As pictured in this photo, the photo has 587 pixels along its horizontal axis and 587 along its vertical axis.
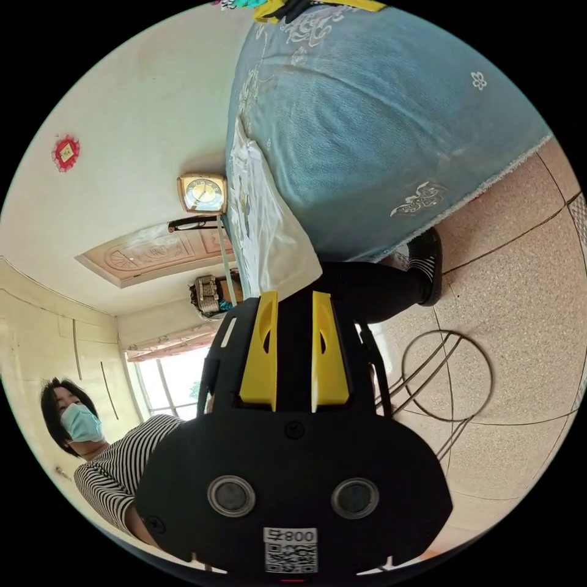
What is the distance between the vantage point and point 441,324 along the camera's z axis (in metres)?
0.509

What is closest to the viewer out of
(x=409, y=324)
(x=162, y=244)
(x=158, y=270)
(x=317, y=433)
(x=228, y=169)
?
(x=317, y=433)

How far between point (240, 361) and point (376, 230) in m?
0.306

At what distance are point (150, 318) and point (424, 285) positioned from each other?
3752 mm

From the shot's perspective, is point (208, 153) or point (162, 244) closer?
point (208, 153)

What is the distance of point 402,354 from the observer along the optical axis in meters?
0.695

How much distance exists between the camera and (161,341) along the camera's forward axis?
8.185ft

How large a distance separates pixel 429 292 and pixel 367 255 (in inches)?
10.84

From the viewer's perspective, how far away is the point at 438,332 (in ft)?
1.719

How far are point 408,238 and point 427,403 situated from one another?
78.4 cm

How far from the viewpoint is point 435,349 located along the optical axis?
0.543 metres

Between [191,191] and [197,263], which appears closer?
[191,191]

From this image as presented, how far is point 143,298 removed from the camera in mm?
2206

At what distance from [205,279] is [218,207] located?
1423 millimetres

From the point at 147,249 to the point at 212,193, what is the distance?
1.105 metres

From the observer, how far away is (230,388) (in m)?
0.061

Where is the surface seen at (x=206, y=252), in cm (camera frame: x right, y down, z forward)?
(-113.4, -59.7, 200.5)

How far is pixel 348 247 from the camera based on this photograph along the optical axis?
1.059 feet

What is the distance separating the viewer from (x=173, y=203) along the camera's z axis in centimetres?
101.8

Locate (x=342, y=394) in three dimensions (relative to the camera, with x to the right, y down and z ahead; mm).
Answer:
(19, 38, 61)

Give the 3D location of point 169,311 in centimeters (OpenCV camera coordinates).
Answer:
(-231.8, 22.5, 269.0)

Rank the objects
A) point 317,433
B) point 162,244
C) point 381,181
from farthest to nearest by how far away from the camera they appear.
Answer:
point 162,244
point 381,181
point 317,433

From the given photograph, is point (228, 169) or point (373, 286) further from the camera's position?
point (228, 169)
